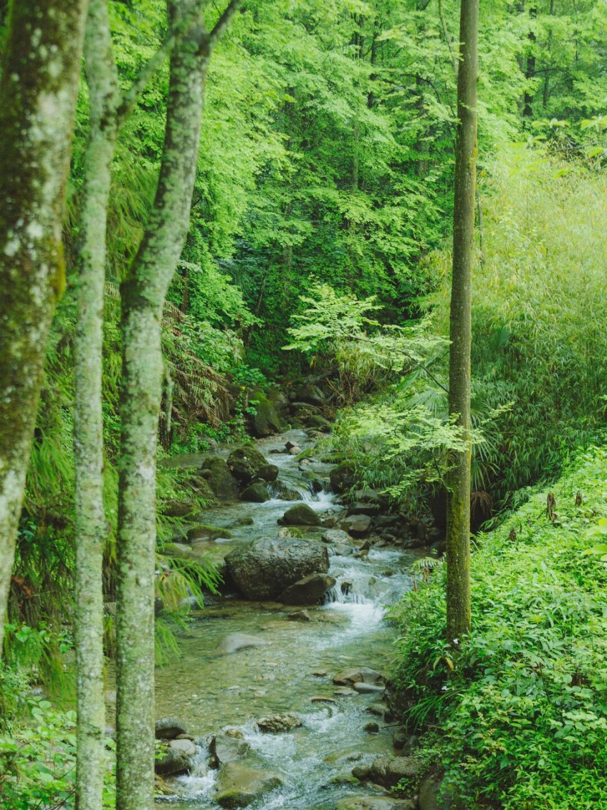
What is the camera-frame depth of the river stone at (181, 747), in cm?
669.9
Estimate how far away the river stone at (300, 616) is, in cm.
1021.1
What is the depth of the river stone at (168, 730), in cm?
690.6
